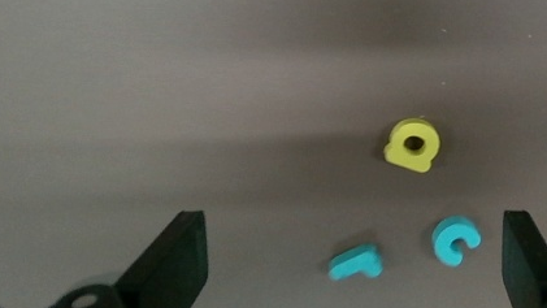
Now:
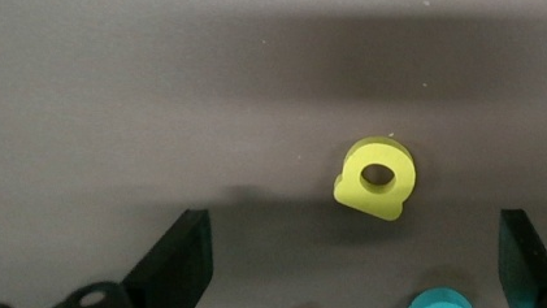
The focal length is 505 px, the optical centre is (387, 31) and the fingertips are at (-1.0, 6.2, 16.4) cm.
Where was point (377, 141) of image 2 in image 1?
[412, 121]
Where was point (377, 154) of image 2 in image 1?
[413, 130]
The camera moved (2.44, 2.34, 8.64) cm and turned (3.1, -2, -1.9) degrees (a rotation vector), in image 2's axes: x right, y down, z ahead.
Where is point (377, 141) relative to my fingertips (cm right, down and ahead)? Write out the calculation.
Same point in image 1: (412, 121)
Lens distortion: small
With the camera's turn undone = (412, 121) rotated by (-3.1, 2, 1.9) degrees = (427, 151)
Disparity in x = 427 − 377 = 50 px
Pixels from centre = 427 − 387 = 40 px
Depth = (focal length × move right − pixels from centre × move ahead) / disparity = (505 × 2.44 − 40 × 8.64) / 50 = (1232.2 − 345.6) / 50 = 886.6 / 50 = 17.7 cm
Right of the camera = (x − centre x) × depth / focal length = (377 − 387) × 17.7 / 505 = -0.4 cm
Down from the camera = (y − centre y) × depth / focal length = (141 − 31) × 17.7 / 505 = 3.9 cm
Offset = (right, down, depth) − fingertips = (-0.4, 3.9, 17.7) − (-1.0, 6.2, 16.4) = (0.6, -2.3, 1.3) cm
Is that point where the fingertips would close? no
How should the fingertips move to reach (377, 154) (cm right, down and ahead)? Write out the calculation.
Same point in image 1: (413, 130)
Lens distortion: small
With the camera's turn undone = (413, 130) rotated by (-3.1, 2, 1.9) degrees = (427, 160)
Disparity in x = 427 − 377 = 50 px
Pixels from centre = 427 − 387 = 40 px
Depth = (focal length × move right − pixels from centre × move ahead) / disparity = (505 × 2.44 − 40 × 8.64) / 50 = (1232.2 − 345.6) / 50 = 886.6 / 50 = 17.7 cm
Right of the camera = (x − centre x) × depth / focal length = (377 − 387) × 17.7 / 505 = -0.4 cm
Down from the camera = (y − centre y) × depth / focal length = (154 − 31) × 17.7 / 505 = 4.3 cm
Offset = (right, down, depth) − fingertips = (-0.4, 4.3, 17.7) − (-1.0, 6.2, 16.4) = (0.6, -1.9, 1.3) cm
Is that point where the fingertips would close? maybe
